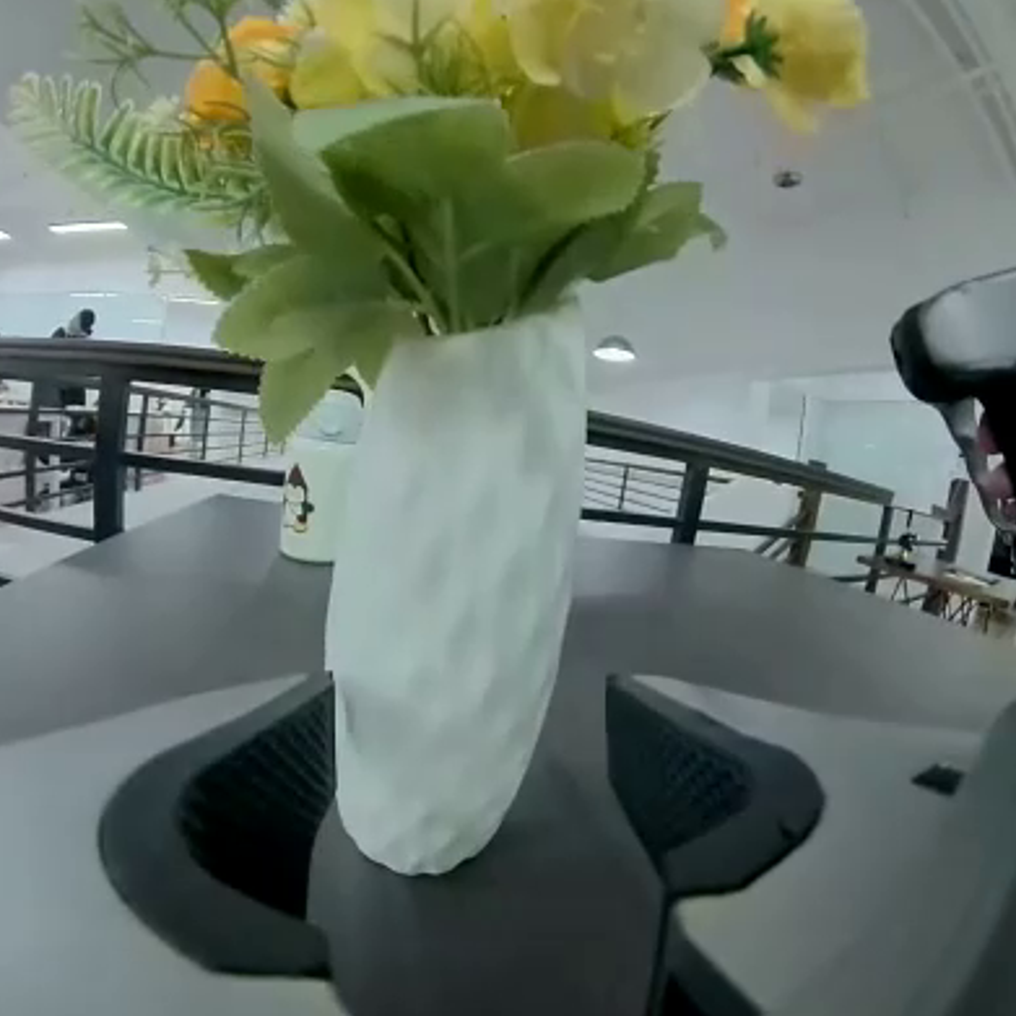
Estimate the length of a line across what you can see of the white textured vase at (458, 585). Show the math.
Actual span: about 6.2 cm
Opposite edges: (335, 573), (570, 597)
Span in pixels = sqrt((570 - 335)^2 + (597 - 573)^2) = 236 px
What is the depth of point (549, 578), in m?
0.095
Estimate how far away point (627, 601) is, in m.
0.431
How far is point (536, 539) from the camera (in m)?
0.092
